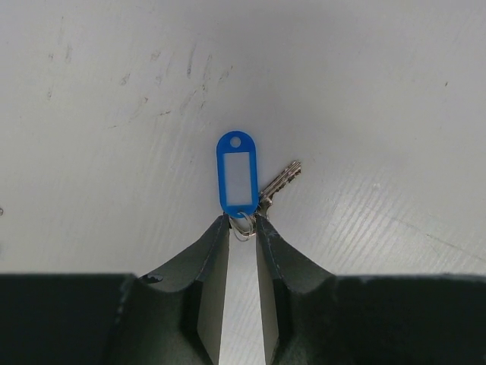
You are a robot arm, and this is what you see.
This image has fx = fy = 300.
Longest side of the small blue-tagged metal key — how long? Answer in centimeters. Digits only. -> 4.8
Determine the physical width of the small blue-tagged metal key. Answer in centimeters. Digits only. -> 2.1
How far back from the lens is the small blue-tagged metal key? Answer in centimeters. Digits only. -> 16.4
